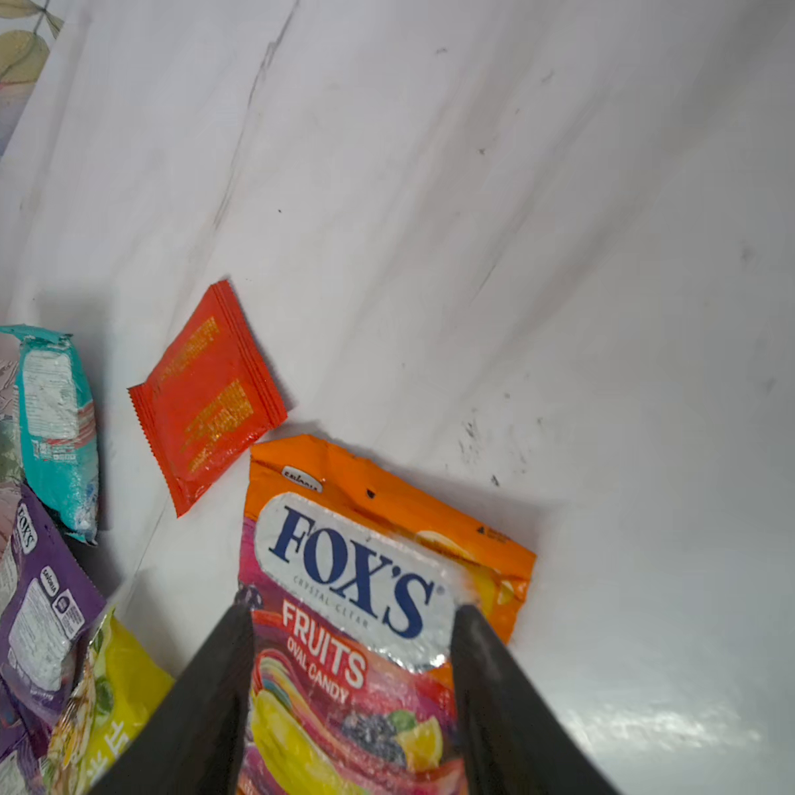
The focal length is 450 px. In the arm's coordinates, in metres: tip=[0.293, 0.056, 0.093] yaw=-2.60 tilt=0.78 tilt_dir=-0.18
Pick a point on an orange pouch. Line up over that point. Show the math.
Orange pouch: at (362, 558)
Where the gripper would land: (467, 535)
Offset right in the image ≈ -0.039 m
Offset up in the image ≈ -0.013 m
Image right, in the arm's axes = (cos(yaw), sin(yaw)) = (cos(-2.60), sin(-2.60)) = (-0.857, -0.516)
Image up, in the arm's axes = (-sin(yaw), cos(yaw)) = (0.516, -0.857)
Move = offset right × image right + offset up × image up = -0.039 × (-0.857, -0.516) + (-0.013) × (0.516, -0.857) = (0.027, 0.031) m
Target = tip + move = (0.293, 0.056) + (0.027, 0.031) = (0.320, 0.087) m
Distance to move = √(0.027² + 0.031²) = 0.041 m
Lined up to begin with (within 0.02 m)? 0.041 ≥ 0.02, so no
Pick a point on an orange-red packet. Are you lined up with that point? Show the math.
Orange-red packet: at (207, 401)
Where the gripper would land: (467, 535)
Offset right in the image ≈ -0.141 m
Offset up in the image ≈ 0.041 m
Image right, in the arm's axes = (cos(yaw), sin(yaw)) = (cos(-2.60), sin(-2.60)) = (-0.857, -0.516)
Image up, in the arm's axes = (-sin(yaw), cos(yaw)) = (0.516, -0.857)
Move = offset right × image right + offset up × image up = -0.141 × (-0.857, -0.516) + 0.041 × (0.516, -0.857) = (0.142, 0.038) m
Target = tip + move = (0.293, 0.056) + (0.142, 0.038) = (0.435, 0.094) m
Distance to move = √(0.142² + 0.038²) = 0.147 m
Lined up (within 0.02 m)? 0.147 ≥ 0.02, so no
